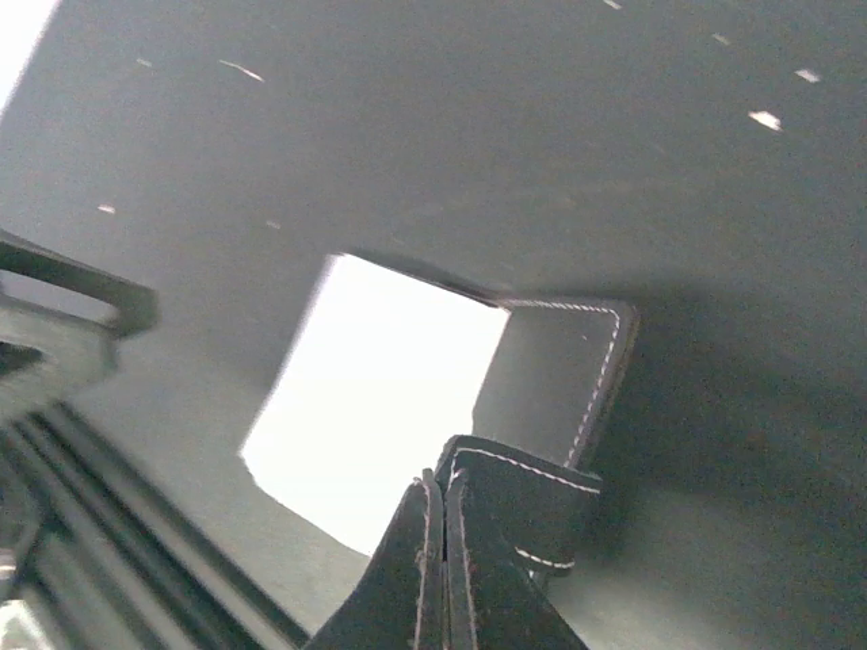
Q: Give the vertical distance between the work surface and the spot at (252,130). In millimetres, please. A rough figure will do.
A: 0 mm
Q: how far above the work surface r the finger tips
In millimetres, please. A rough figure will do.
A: 88 mm
